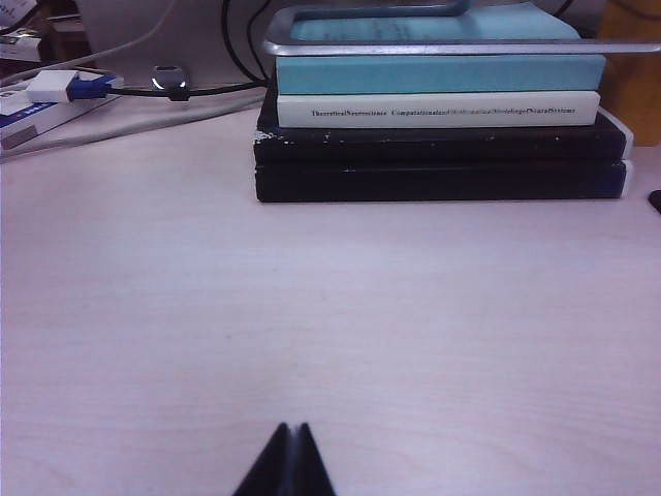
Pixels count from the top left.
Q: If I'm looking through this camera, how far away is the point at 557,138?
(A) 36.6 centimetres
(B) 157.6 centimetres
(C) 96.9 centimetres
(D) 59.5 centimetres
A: (A) 36.6 centimetres
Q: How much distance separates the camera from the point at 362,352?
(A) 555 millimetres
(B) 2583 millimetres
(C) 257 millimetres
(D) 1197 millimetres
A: (C) 257 millimetres
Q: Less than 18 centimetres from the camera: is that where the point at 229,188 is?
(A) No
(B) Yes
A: (A) No
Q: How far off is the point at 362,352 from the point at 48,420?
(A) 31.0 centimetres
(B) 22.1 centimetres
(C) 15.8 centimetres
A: (C) 15.8 centimetres
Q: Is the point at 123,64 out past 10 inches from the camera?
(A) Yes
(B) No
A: (A) Yes
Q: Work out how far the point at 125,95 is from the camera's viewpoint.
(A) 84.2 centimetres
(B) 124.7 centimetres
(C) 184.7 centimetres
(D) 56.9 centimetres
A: (D) 56.9 centimetres
